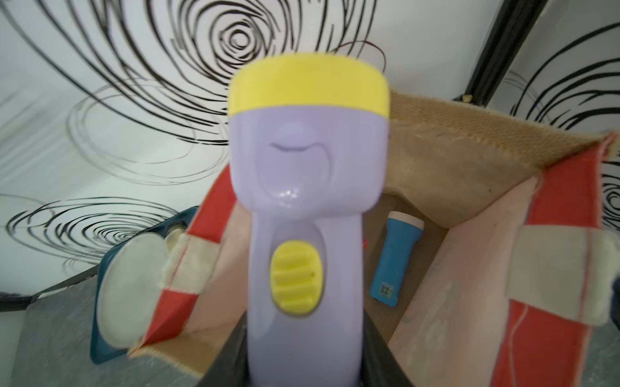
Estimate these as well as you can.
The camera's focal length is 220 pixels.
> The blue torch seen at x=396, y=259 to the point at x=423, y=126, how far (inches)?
7.2 in.
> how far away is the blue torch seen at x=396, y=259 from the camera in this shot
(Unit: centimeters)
29.3 cm.
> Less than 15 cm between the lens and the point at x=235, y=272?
Nope.
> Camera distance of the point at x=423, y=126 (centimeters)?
16.5 cm.
